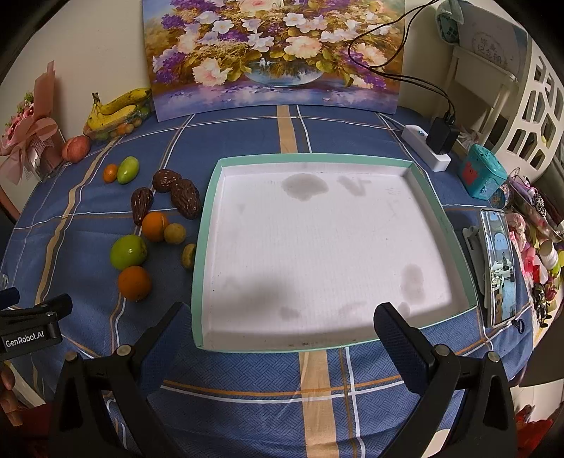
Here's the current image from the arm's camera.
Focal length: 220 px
Operator: How far does the spot at pixel column 422, row 168 lie from the point of view of this shot?
Robot: 31.0 centimetres
Operator: How far does the spot at pixel column 366, row 291 lie from the point of view of this shot?
Robot: 20.2 centimetres
Operator: How far does the spot at pixel column 227, row 85 lie from the point of view of this shot?
Robot: 36.7 centimetres
